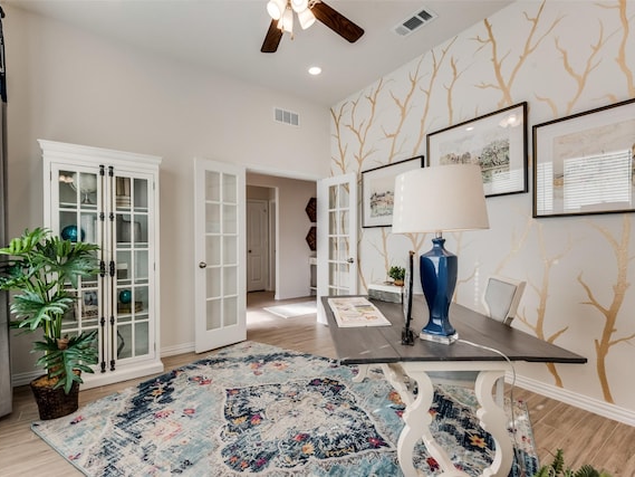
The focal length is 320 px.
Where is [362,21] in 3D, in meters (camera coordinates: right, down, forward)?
(0.38, -1.84, 2.69)

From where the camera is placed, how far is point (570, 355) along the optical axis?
119 cm

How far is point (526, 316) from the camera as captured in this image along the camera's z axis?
247 centimetres

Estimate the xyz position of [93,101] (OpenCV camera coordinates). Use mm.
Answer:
(-1993, -1217, 2773)

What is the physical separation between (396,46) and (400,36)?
0.51ft

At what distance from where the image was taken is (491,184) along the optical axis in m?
2.67

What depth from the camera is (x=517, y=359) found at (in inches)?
47.1

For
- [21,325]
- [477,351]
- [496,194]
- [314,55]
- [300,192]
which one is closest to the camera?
[477,351]

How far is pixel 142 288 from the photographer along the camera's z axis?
2759 millimetres

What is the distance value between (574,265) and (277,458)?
2.29 metres

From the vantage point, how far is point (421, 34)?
9.48 feet

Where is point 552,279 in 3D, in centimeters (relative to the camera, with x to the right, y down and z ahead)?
(171, 30, 232)

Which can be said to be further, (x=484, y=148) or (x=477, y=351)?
(x=484, y=148)

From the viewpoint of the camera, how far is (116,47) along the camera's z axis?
2901mm

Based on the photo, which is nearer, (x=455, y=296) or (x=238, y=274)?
(x=455, y=296)

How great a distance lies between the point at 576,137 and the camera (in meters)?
2.19

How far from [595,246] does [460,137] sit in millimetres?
1346

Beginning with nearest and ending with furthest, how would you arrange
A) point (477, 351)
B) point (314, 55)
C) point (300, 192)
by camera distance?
point (477, 351) → point (314, 55) → point (300, 192)

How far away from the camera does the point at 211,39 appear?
2.90m

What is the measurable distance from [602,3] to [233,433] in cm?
359

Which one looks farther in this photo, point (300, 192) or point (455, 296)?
point (300, 192)

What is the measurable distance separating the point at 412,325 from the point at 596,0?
2500 mm

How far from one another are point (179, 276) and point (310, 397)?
183cm
